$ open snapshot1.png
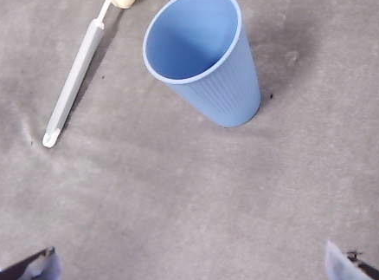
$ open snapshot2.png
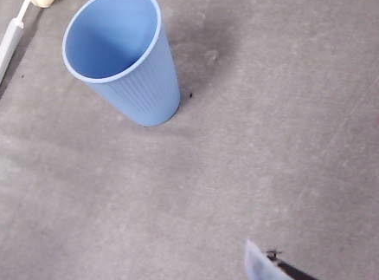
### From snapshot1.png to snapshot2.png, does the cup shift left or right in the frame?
left

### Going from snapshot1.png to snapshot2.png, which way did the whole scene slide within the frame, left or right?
left

